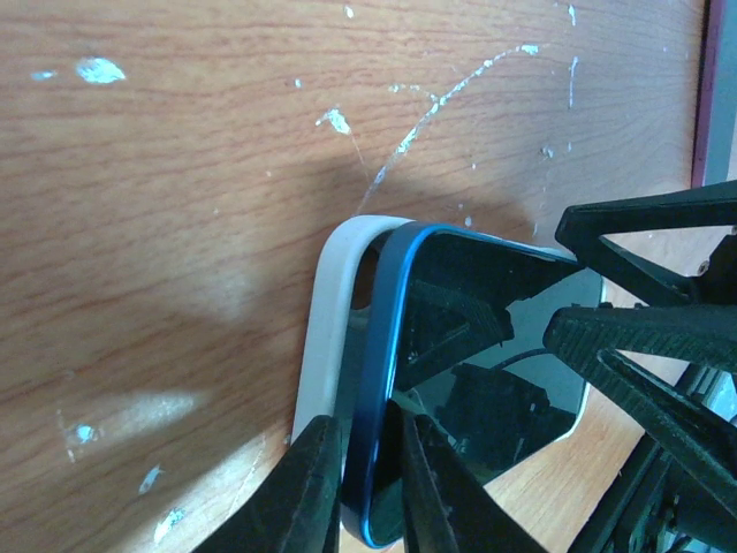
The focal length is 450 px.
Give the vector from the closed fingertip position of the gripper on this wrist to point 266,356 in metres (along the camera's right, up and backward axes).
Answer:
(-0.023, 0.018, -0.004)

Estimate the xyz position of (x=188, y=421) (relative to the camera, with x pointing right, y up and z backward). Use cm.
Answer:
(-3.5, -2.8, -8.9)

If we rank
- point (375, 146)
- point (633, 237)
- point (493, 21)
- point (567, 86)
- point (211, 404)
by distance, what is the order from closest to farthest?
point (211, 404), point (375, 146), point (493, 21), point (567, 86), point (633, 237)

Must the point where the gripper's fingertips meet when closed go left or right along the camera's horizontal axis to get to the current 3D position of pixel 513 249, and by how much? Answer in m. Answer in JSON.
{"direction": "right", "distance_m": 0.040}

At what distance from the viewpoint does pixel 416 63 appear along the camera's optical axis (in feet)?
0.385

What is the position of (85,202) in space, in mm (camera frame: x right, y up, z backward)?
(-45, 12, -72)

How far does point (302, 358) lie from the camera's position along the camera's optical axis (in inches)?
4.18

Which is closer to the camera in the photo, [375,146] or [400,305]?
[400,305]

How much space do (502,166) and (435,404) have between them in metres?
0.085

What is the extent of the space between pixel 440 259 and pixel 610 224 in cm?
9.7

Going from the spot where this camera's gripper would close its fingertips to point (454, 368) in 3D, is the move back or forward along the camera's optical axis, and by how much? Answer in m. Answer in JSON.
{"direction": "forward", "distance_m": 0.018}

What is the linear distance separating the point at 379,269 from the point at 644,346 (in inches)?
2.97

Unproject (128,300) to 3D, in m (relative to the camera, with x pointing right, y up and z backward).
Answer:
(-0.041, -0.004, -0.078)

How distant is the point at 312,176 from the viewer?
0.330 ft

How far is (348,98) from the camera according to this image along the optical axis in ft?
0.342

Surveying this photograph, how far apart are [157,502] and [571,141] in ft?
0.614

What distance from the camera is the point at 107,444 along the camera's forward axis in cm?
7.9

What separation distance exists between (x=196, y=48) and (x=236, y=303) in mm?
48

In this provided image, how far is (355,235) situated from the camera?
102 mm

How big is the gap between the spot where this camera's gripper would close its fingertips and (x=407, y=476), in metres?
0.015

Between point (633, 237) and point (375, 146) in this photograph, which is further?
point (633, 237)

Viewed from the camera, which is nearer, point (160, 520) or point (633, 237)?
point (160, 520)

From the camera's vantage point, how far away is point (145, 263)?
80 millimetres

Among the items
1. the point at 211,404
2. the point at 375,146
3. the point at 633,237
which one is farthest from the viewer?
the point at 633,237

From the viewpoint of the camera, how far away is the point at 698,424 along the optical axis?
12.5cm

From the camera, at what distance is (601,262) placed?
0.172 meters

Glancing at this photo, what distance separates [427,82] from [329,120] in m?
0.036
